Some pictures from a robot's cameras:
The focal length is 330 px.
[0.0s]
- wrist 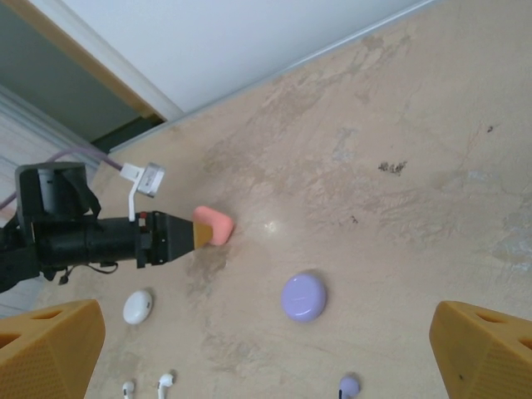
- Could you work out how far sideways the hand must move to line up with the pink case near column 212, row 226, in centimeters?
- Left by 7.5 centimetres
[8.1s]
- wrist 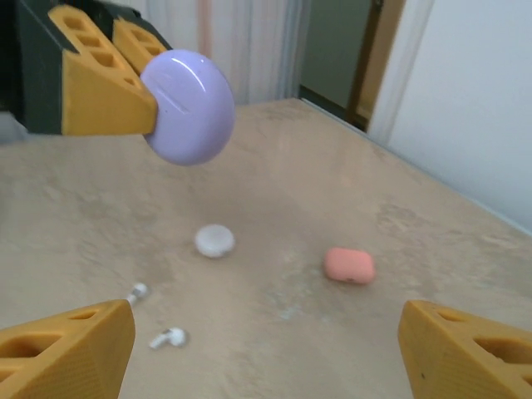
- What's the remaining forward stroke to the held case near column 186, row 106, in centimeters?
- Roughly 6.7 centimetres
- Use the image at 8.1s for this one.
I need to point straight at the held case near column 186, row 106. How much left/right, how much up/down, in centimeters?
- Left by 3.3 centimetres, up by 4.6 centimetres
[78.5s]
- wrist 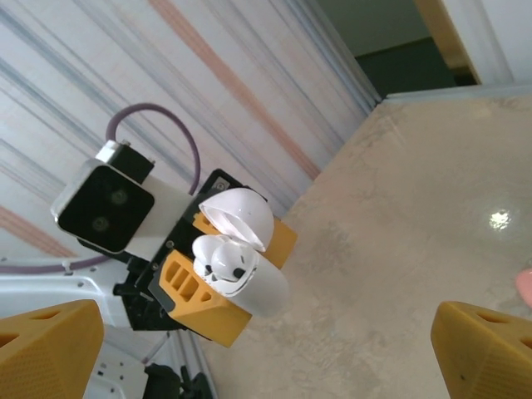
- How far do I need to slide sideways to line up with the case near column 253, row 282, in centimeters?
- Left by 0.5 centimetres
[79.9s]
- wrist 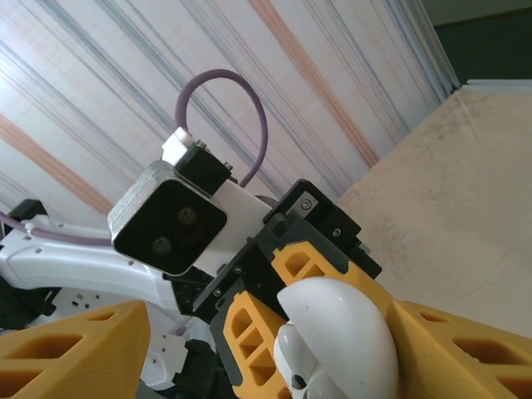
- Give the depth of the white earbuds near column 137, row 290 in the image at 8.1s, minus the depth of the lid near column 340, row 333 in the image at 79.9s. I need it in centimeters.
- 27.0 centimetres
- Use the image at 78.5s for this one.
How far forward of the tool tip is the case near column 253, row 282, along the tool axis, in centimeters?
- Roughly 2.1 centimetres
